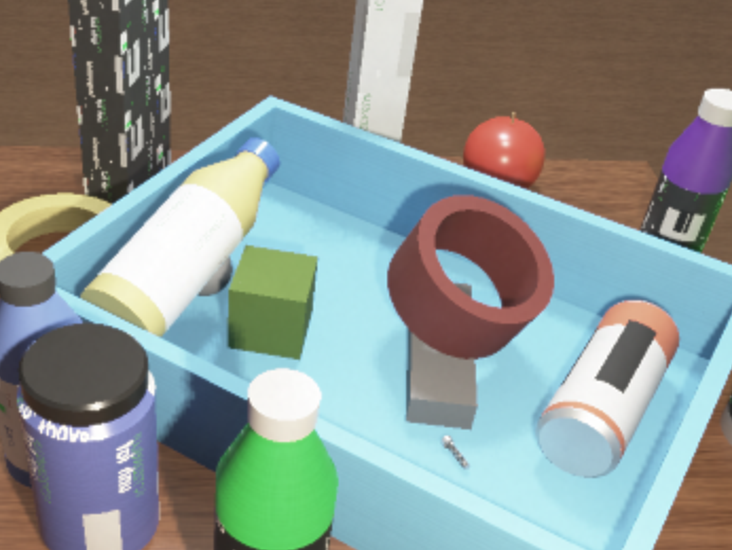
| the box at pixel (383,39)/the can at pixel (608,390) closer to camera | the can |
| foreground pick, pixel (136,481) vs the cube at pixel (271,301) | pixel (136,481) |
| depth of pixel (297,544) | 42.8 cm |
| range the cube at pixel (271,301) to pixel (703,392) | 26.9 cm |
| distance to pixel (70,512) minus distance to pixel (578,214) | -23.2 cm |
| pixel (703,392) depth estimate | 58.9 cm |
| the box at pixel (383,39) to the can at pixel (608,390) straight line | 32.1 cm |
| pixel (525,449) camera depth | 63.5 cm |
